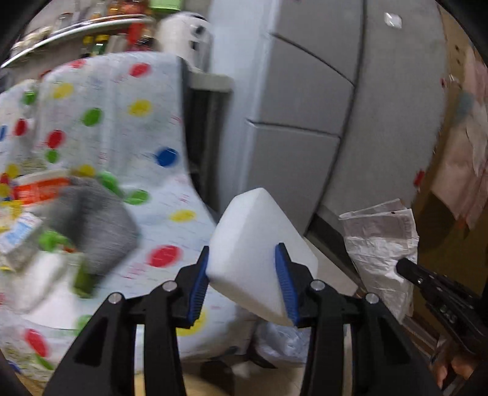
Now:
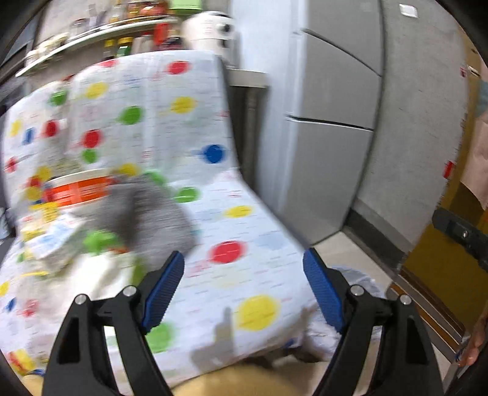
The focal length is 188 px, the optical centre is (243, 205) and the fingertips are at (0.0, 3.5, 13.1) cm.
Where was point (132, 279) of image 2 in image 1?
[76, 278]
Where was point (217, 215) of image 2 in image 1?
[162, 219]
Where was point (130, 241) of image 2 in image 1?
[77, 241]
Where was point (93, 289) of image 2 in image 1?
[45, 285]
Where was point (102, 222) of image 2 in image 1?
[52, 222]
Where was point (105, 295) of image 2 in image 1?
[55, 292]
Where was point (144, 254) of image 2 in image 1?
[89, 255]
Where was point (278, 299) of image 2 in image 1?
[206, 306]
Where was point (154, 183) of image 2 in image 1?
[103, 186]
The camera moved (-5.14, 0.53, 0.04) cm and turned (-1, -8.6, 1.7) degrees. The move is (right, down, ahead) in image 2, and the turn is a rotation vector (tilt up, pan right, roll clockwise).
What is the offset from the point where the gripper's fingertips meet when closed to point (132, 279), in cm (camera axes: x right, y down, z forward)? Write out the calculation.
In image 1: (76, 278)
Lens distortion: too large to triangulate
Depth by eye ≈ 19.9 cm
Right of the camera ≈ -14.4 cm
Down from the camera ≈ 9.6 cm
Offset = (right, down, depth) − fingertips = (-14.4, 9.6, 19.9) − (0.0, 3.5, 13.1) = (-14.4, 6.1, 6.8) cm
Between the fingers? no
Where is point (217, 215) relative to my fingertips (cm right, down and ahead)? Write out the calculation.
In image 1: (162, 219)
Lens distortion: too large to triangulate
Depth by eye ≈ 34.0 cm
Right of the camera = (x − centre x) × depth ÷ focal length = (217 − 243) × 34.0 ÷ 188 = -4.7 cm
Down from the camera = (y − centre y) × depth ÷ focal length = (215 − 205) × 34.0 ÷ 188 = 1.8 cm
Offset = (right, down, depth) − fingertips = (-4.7, 1.8, 34.0) − (0.0, 3.5, 13.1) = (-4.7, -1.7, 20.9) cm
Between the fingers? no
